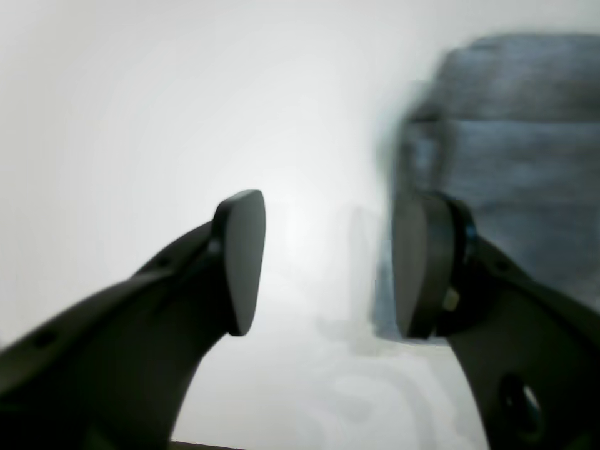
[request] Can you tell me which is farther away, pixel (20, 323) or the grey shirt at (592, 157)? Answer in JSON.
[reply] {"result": "pixel (20, 323)"}
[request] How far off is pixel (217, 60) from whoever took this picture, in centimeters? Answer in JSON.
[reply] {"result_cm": 19.4}
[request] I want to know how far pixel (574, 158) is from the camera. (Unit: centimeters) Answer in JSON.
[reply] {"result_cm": 14.0}
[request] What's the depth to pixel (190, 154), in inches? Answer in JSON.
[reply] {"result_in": 8.5}
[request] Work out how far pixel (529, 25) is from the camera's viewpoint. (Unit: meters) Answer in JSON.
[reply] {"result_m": 0.136}
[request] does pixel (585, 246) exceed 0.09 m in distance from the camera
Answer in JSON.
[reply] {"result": true}
